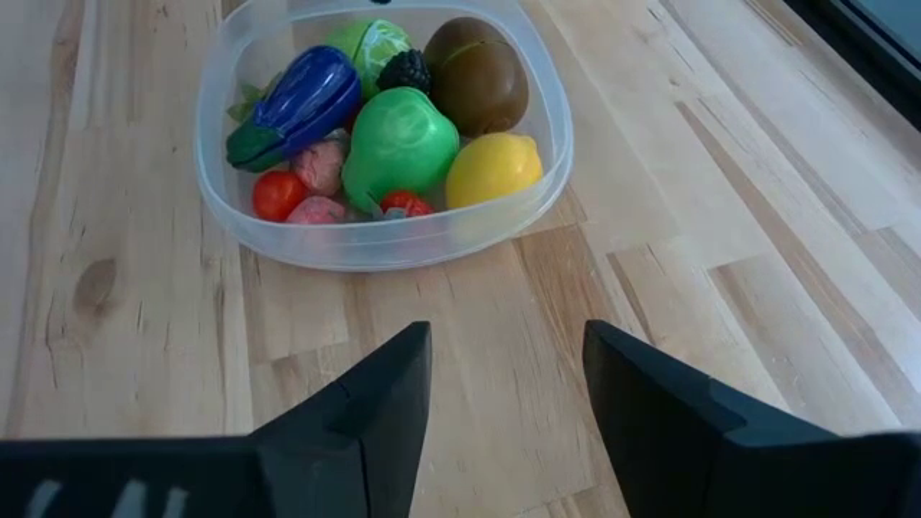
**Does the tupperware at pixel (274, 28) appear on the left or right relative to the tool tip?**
left

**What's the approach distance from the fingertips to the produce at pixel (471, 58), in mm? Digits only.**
152

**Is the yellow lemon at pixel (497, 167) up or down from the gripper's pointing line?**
up

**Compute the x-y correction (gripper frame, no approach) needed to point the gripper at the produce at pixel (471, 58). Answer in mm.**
left 10, then up 69

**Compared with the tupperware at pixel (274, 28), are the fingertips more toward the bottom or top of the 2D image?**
Bottom

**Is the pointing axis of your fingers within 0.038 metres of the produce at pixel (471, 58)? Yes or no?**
No

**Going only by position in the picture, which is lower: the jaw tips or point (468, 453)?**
Point (468, 453)

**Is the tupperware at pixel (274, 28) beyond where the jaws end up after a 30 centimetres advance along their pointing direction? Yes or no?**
No

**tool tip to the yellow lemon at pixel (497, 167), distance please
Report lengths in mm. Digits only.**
114

